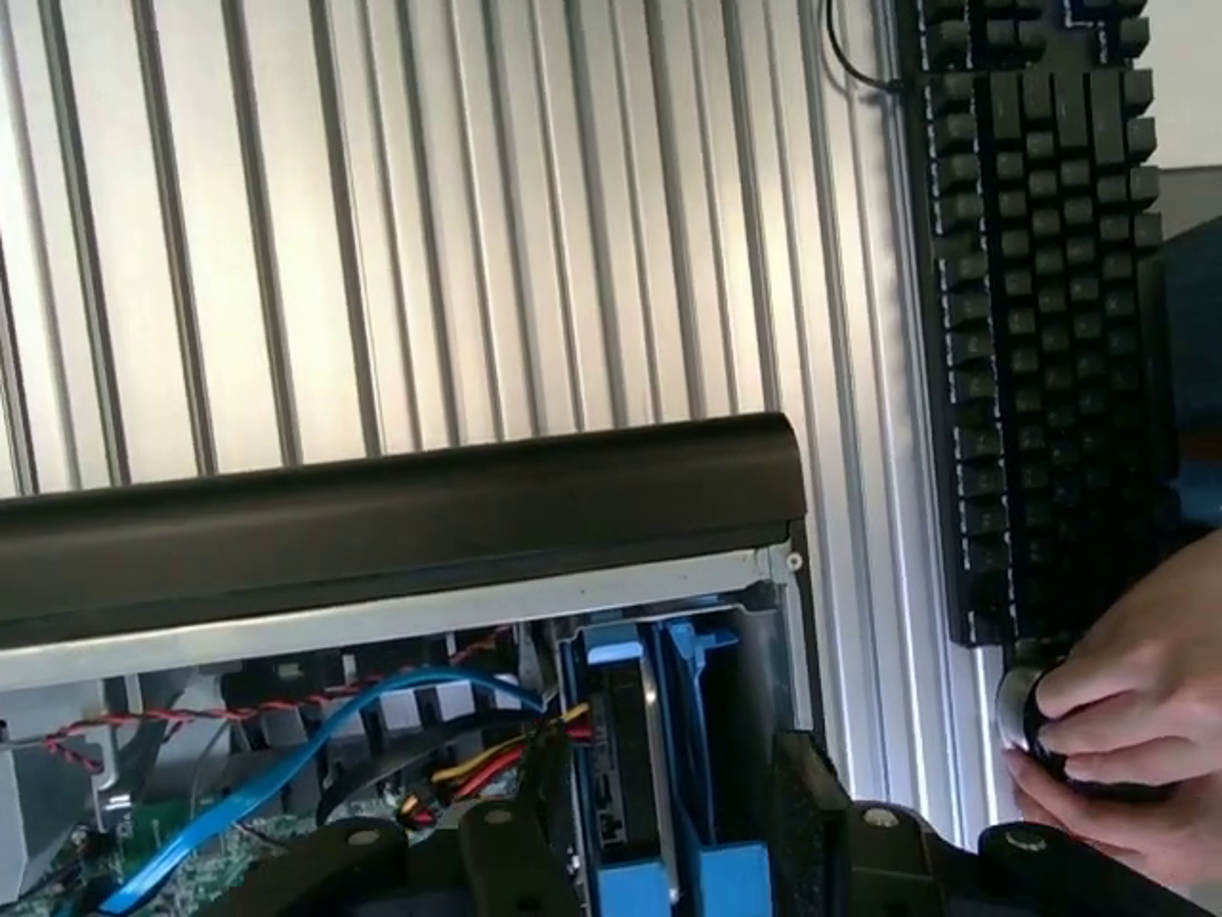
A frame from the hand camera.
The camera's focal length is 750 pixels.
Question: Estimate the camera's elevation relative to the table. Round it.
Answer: 38 cm

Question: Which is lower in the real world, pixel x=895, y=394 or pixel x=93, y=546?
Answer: pixel x=895, y=394

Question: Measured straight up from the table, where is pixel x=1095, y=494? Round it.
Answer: 3 cm

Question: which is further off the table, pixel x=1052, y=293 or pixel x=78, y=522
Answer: pixel x=78, y=522

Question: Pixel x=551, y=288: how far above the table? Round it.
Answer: 0 cm

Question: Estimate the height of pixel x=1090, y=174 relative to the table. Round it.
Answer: 3 cm

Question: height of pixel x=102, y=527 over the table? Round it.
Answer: 17 cm

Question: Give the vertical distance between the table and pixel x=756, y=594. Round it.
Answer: 16 cm

